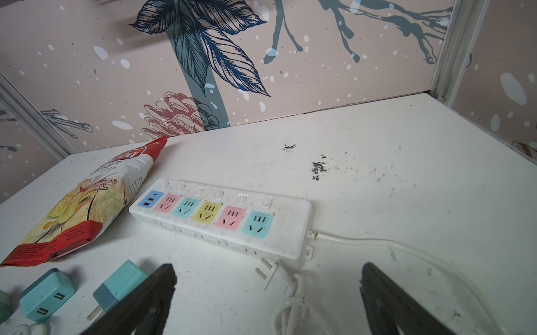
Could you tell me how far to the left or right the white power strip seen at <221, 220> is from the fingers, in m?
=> 0.061 m left
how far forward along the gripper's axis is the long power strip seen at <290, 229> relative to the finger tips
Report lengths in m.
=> 0.108 m
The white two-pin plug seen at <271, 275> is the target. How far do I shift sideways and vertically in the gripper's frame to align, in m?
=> 0.006 m right / 0.097 m down
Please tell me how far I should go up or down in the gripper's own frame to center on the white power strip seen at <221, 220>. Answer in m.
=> 0.094 m down
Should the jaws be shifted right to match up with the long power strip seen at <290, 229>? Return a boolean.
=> True
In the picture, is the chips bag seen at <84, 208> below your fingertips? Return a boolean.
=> False
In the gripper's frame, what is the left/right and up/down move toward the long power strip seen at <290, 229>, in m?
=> 0.030 m right / 0.080 m down
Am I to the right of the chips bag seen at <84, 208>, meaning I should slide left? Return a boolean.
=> True
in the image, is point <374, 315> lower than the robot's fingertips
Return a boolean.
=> True
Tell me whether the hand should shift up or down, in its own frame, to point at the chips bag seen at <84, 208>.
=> Down
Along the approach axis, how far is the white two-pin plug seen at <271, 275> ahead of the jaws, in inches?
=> 2.5 in
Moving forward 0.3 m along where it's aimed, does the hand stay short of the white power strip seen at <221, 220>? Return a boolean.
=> False
